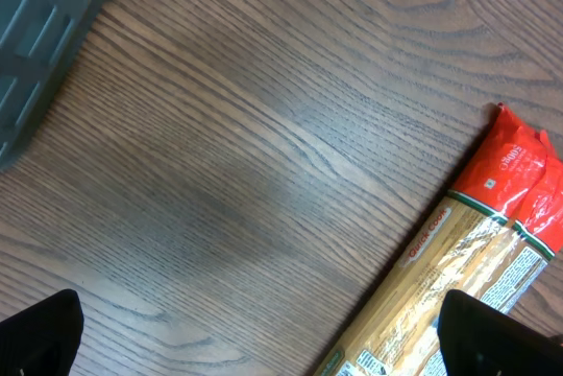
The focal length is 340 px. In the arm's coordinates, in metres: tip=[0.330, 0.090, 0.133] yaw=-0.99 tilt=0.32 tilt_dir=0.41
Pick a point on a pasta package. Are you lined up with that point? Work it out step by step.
Pasta package: at (510, 210)
Going straight down, the gripper lands at: (243, 210)
Error right in the image ~ 0.173 m
Error up in the image ~ 0.005 m
Image right, in the arm's axes = (cos(yaw), sin(yaw)) = (cos(-0.99), sin(-0.99)) = (0.549, -0.836)
Image up, in the arm's axes = (-sin(yaw), cos(yaw)) = (0.836, 0.549)
Move = error right * image right + error up * image up = 0.173 * (0.549, -0.836) + 0.005 * (0.836, 0.549) = (0.099, -0.142) m
Goal = tip + move = (0.330, 0.090) + (0.099, -0.142) = (0.429, -0.052) m
Distance to move = sqrt(0.099**2 + (-0.142)**2) = 0.173 m
Lined up (within 0.02 m)? 0.173 >= 0.02, so no
